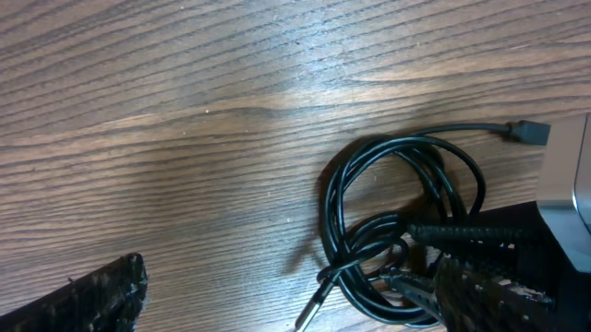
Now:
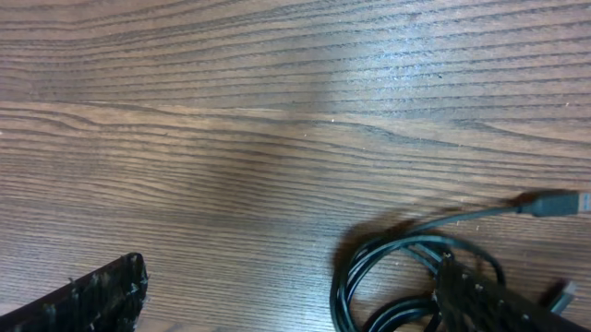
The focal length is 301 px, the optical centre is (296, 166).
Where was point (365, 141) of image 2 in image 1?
[245, 124]
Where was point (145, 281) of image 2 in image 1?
on the gripper
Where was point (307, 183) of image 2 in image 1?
[202, 180]
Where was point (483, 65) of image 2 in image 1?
[334, 24]
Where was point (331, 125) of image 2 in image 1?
[207, 117]
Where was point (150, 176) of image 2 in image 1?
[32, 218]
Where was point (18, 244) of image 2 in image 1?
out of view
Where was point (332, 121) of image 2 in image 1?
[207, 112]
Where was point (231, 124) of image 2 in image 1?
[103, 141]
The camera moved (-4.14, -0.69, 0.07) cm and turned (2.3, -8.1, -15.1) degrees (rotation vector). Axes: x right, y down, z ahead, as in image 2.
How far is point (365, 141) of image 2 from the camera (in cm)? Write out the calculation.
Same point in image 1: (245, 124)
Lens distortion: small
Corrected for the turn = (245, 124) rotated by (-2.3, 8.1, 15.1) degrees = (299, 130)
Parallax in x = 299 - 365 = -66 px
Pixels from centre = 299 - 296 = 3 px
Depth = (focal length * move right - pixels from centre * move ahead) / parallax = (301 * (-4.14) - 3 * 0.07) / (-66) = (-1246.14 - 0.21) / (-66) = -1246.35 / (-66) = 18.9 cm
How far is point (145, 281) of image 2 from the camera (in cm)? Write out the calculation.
Same point in image 1: it moves with the camera, so can't triangulate
Depth ≈ 9.7 cm
